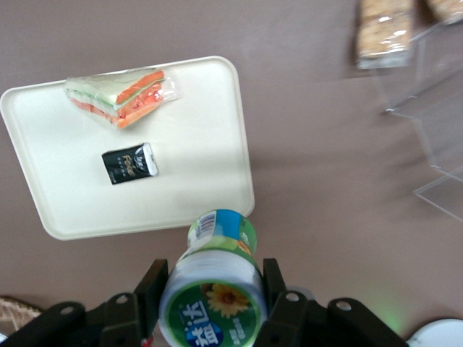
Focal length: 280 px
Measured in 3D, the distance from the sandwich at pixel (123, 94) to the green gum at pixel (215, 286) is 30 cm.
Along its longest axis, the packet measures 8 cm.
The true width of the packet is 5 cm.
